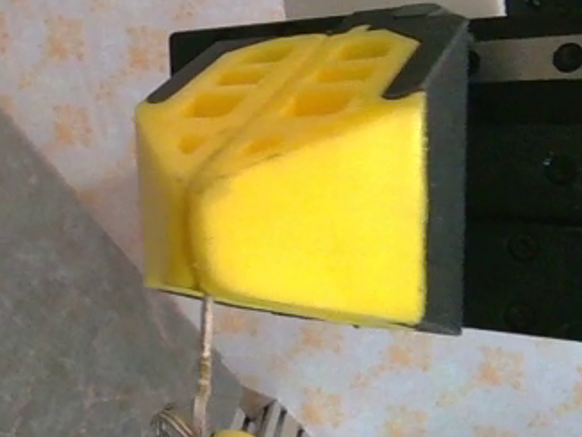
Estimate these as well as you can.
nearer item, the spot at pixel x=447, y=131 vs the spot at pixel x=43, y=104 = the spot at pixel x=447, y=131
Euclidean the spot at pixel x=563, y=305–the spot at pixel x=541, y=357 = 656 mm
the spot at pixel x=541, y=357 distance to camera = 765 mm
